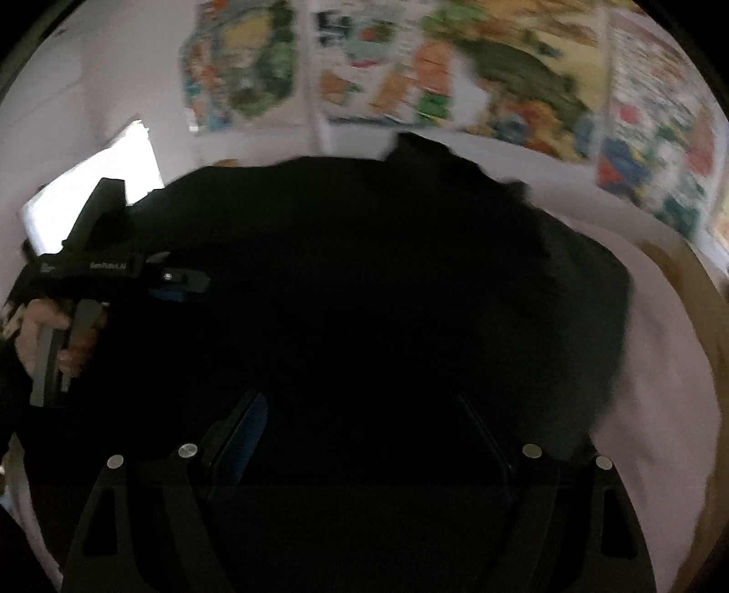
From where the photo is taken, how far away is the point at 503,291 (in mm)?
220

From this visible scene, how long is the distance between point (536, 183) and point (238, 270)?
1.613 feet

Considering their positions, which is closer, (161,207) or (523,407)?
(523,407)

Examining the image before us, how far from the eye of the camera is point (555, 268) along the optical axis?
222mm

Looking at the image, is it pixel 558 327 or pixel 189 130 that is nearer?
pixel 558 327

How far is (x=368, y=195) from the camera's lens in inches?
12.65

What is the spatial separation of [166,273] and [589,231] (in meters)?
0.53

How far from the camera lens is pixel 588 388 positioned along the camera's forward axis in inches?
5.79

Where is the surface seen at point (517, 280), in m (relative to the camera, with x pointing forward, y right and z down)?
(0.225, 0.143, -0.030)

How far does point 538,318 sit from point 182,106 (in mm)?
1099

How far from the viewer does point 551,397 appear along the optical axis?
0.496 feet

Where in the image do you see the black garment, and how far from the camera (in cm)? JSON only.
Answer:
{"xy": [364, 282], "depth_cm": 24.2}

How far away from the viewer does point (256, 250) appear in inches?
10.72

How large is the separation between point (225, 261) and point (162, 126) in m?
1.03

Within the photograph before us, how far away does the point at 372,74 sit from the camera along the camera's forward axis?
37.3 centimetres

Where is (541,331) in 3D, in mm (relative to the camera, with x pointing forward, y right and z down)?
(187, 143, 14)

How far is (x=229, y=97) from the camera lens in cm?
51.7

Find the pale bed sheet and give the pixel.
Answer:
(661, 410)

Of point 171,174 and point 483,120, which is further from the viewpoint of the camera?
point 171,174
